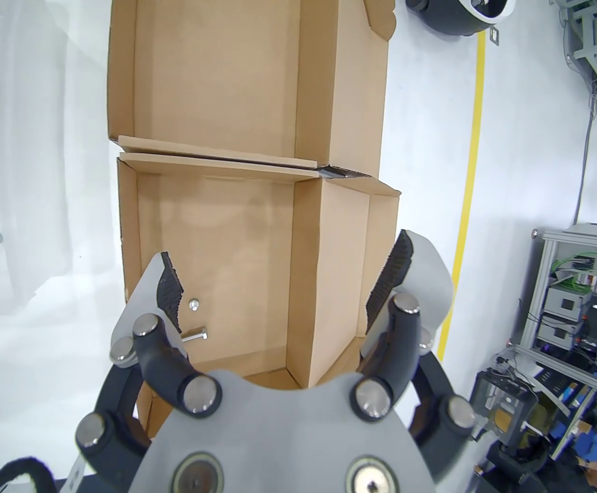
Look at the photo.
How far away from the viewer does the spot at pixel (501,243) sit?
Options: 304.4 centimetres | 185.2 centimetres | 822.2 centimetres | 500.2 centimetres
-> 185.2 centimetres
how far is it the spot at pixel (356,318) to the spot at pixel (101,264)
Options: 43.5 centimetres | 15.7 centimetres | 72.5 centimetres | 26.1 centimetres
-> 43.5 centimetres
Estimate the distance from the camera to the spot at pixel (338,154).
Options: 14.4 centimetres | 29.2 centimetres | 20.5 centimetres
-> 29.2 centimetres
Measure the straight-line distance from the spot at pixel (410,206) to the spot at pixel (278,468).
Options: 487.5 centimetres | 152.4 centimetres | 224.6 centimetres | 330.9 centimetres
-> 152.4 centimetres
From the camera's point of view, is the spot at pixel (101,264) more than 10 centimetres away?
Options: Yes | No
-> Yes
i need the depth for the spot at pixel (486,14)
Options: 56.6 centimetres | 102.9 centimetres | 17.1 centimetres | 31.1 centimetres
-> 102.9 centimetres
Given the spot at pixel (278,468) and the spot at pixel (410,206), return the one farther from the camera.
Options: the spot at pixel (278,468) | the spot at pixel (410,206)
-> the spot at pixel (410,206)
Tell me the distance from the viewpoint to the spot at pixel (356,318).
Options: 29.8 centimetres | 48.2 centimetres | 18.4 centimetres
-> 48.2 centimetres
